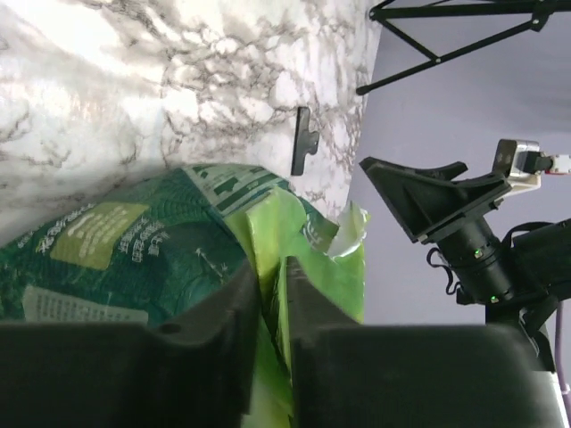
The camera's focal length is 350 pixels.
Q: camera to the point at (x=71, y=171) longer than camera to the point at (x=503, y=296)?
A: no
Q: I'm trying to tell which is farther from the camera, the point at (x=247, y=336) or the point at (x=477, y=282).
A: point at (x=477, y=282)
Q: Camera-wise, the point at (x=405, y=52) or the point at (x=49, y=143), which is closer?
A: point at (x=49, y=143)
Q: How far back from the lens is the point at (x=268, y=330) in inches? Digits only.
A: 5.2
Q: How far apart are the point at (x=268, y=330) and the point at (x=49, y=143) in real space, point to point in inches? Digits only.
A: 7.3
